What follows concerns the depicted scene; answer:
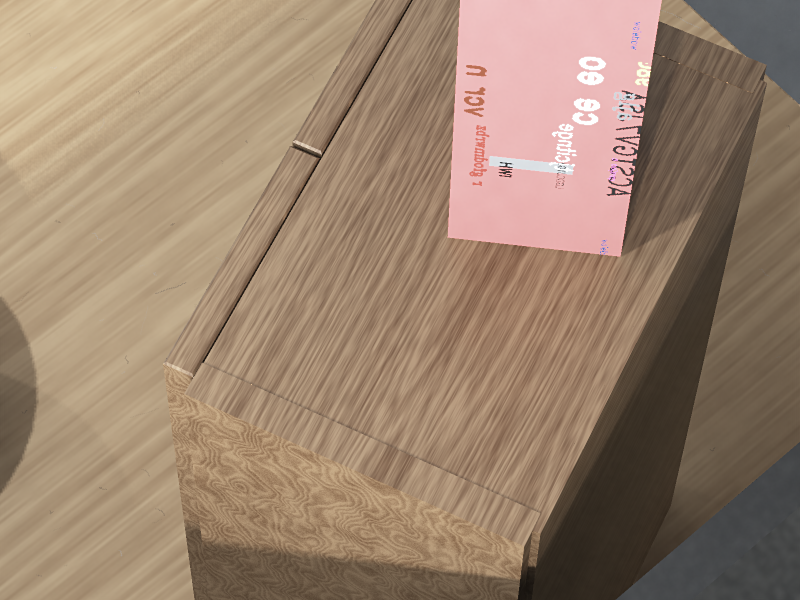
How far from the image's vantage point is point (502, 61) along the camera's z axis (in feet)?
3.67

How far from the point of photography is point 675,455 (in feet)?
5.21

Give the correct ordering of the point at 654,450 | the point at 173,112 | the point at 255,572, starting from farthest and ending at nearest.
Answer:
the point at 173,112 > the point at 654,450 > the point at 255,572

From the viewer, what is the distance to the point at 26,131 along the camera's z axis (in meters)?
1.79

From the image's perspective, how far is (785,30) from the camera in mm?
2644

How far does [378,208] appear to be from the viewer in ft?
4.11

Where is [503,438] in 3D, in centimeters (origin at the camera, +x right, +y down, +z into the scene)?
(4.2, 5.6, 120.4)

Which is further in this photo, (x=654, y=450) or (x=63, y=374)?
(x=63, y=374)

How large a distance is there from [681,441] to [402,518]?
40.1 centimetres

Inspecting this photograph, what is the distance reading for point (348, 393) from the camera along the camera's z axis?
1213 mm

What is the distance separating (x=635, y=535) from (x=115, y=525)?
0.31 meters

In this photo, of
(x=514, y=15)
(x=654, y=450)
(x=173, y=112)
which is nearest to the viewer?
(x=514, y=15)

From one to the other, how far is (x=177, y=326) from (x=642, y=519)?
326mm

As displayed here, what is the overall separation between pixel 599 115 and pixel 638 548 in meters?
0.51

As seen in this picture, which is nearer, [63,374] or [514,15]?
[514,15]

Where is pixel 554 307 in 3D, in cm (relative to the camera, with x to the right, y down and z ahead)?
(6.4, 0.3, 123.2)

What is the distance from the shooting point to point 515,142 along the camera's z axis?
1.17 m

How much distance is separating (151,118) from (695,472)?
1.294 ft

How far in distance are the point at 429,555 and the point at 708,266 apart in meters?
0.22

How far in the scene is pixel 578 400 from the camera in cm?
121.2

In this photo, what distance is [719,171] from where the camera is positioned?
4.145 feet

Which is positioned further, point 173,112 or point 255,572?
point 173,112

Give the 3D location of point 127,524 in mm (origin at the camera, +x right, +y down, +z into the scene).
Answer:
(-153, 126, 1676)
